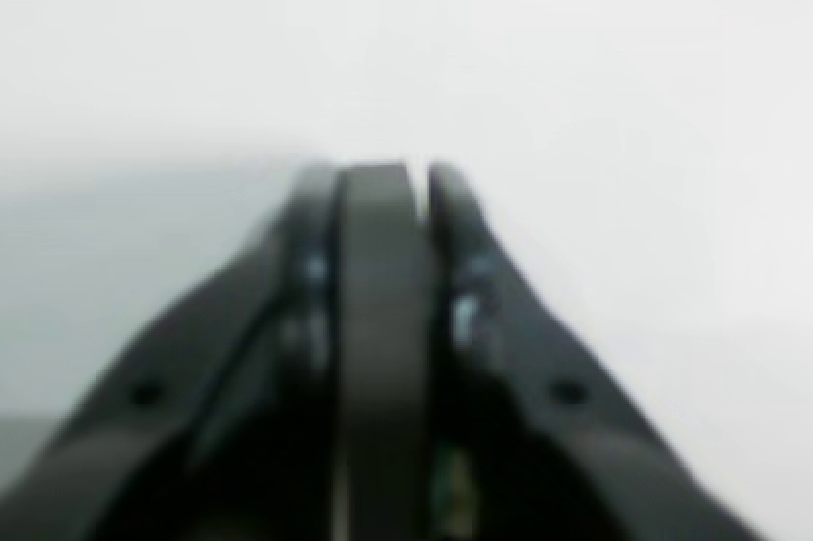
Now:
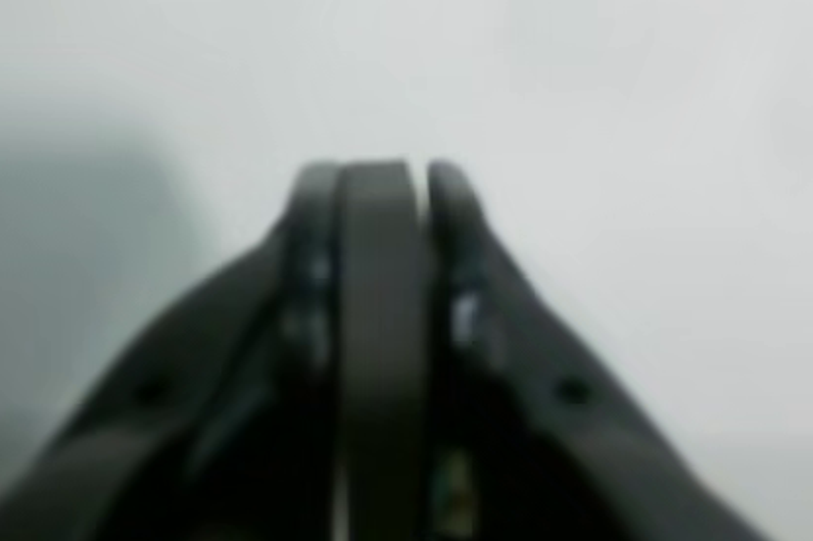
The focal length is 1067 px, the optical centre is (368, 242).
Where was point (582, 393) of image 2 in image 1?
on the gripper
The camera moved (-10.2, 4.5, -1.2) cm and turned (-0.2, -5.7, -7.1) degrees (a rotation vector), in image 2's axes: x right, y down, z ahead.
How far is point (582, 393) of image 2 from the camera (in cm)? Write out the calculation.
Match in image 1: it moves with the camera, so can't triangulate
Estimated depth ≈ 8.8 cm
